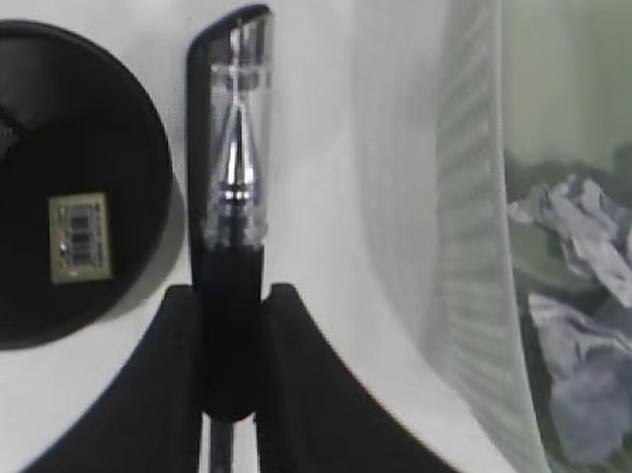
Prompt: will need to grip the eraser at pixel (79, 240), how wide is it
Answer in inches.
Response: Close to 0.9in.

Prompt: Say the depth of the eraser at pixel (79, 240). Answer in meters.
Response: That's 0.262m.

